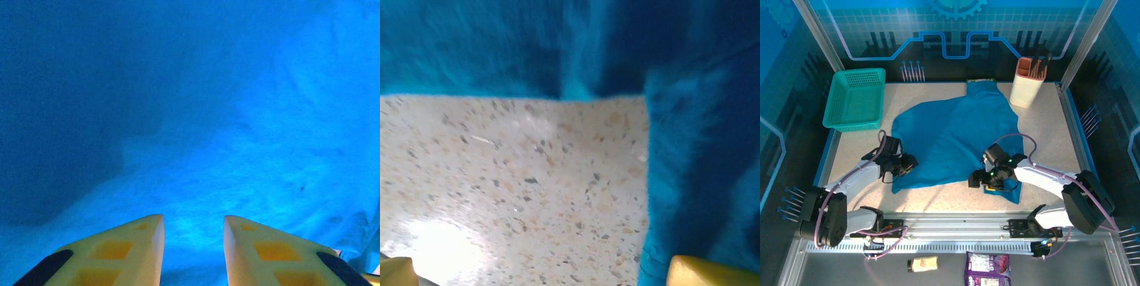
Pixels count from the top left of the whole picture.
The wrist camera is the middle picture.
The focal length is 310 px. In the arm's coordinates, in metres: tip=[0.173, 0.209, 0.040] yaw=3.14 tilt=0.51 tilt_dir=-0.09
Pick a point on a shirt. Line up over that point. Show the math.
Shirt: pixel (481, 27)
Where the gripper would land: (578, 222)
Gap right in the image ≈ -0.034 m
Gap up in the image ≈ 0.067 m
Image right, in the arm's axes = (cos(yaw), sin(yaw)) = (cos(3.14), sin(3.14)) = (-1.000, 0.002)
Image up, in the arm's axes = (-sin(yaw), cos(yaw)) = (-0.002, -1.000)
Move = gap right × image right + gap up × image up = -0.034 × (-1.000, 0.002) + 0.067 × (-0.002, -1.000) = (0.034, -0.067) m
Target = tip + move = (0.173, 0.209) + (0.034, -0.067) = (0.207, 0.142) m
Distance to move = √(0.034² + (-0.067)²) = 0.075 m
Already lined up (within 0.02 m)? 0.075 ≥ 0.02, so no
